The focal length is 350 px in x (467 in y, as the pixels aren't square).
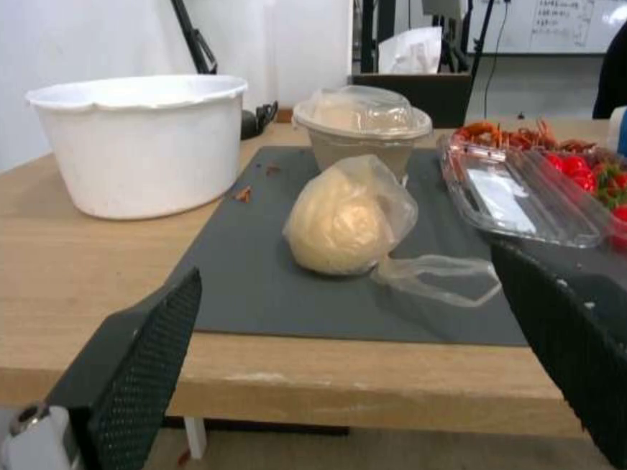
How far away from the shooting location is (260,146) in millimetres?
592

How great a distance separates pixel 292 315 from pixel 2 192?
0.429 m

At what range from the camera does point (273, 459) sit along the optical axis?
1.022 m

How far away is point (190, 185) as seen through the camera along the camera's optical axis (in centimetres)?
36.9

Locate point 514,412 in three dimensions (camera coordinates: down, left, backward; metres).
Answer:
(0.070, -0.105, -0.182)

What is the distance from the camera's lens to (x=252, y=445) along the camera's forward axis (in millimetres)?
1060

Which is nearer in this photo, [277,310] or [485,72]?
[277,310]

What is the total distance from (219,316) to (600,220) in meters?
0.301

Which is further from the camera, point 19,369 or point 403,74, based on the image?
point 403,74

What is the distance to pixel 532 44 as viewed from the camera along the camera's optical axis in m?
2.367

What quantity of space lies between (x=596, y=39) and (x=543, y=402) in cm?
300.7

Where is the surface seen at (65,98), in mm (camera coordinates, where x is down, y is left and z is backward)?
(-119, 287, -402)

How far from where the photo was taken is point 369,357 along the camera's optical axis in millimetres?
205

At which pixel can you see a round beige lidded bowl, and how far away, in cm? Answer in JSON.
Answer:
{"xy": [362, 127], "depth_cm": 34.9}

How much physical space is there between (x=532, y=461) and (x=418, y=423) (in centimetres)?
108.4

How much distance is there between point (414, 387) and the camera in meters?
0.187

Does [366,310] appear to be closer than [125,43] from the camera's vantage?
Yes

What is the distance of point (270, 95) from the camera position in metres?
0.778
